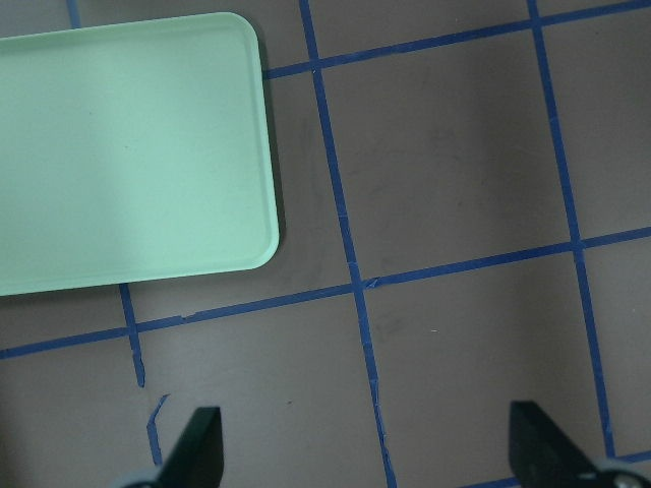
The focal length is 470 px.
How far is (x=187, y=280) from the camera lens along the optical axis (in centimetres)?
49.9

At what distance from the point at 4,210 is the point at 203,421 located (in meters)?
0.480

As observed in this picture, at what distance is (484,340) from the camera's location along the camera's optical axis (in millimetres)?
502

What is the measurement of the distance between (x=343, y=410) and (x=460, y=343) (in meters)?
0.144

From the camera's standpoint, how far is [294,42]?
49.3cm

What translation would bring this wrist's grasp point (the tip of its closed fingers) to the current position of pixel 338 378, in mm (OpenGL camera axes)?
(0, -84, -342)

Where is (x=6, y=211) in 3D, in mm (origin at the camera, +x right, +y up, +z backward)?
(-337, 35, -495)

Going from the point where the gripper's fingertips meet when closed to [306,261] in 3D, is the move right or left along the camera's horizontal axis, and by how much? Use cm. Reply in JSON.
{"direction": "left", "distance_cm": 3.4}

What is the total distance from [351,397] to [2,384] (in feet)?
1.222

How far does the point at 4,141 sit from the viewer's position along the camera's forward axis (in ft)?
1.616

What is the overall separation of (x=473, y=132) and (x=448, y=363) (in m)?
0.246

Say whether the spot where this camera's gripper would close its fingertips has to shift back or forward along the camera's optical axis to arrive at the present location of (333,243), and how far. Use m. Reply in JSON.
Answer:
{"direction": "forward", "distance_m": 0.338}

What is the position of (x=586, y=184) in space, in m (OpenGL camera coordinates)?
(0.274, 0.065, -0.498)

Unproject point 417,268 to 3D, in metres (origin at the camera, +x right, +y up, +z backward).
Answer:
(0.096, -0.025, -0.500)

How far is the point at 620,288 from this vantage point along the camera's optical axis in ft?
1.644

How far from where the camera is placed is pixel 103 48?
491 mm

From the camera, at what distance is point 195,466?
11.6cm

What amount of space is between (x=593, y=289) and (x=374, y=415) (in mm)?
269

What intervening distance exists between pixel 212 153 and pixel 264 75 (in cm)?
9.8

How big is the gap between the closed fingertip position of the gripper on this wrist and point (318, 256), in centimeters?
34.2

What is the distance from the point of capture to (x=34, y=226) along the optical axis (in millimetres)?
495

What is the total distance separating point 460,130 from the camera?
49.6cm
